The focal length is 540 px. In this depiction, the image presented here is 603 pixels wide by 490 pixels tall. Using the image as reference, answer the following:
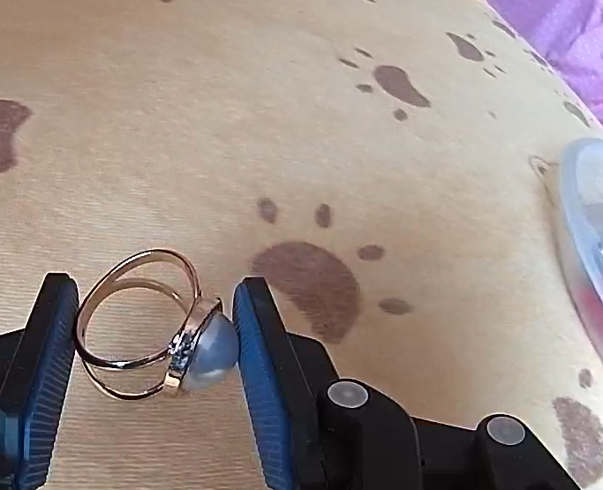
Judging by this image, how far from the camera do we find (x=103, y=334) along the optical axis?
0.506 feet

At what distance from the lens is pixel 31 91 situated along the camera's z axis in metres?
0.21

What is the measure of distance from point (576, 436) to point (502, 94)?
27.5cm

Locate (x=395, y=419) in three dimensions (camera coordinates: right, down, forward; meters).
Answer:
(0.016, 0.028, 0.084)

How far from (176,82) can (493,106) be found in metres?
0.24

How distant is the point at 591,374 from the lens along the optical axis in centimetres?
23.8

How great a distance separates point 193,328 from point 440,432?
0.06 metres

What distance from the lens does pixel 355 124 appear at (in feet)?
0.93

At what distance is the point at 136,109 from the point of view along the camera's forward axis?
226 millimetres

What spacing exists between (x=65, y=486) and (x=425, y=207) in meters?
0.20

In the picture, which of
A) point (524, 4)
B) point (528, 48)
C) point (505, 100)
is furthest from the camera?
point (524, 4)

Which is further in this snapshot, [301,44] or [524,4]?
[524,4]

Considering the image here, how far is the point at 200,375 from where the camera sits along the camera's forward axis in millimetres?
112

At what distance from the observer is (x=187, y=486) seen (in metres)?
0.14

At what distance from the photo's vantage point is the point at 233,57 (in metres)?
0.28

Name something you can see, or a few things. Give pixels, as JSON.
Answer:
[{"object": "grey pearl", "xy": [152, 336]}]

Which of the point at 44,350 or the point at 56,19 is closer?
the point at 44,350

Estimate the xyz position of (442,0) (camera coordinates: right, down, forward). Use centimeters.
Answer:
(15.6, -23.7, 50.7)
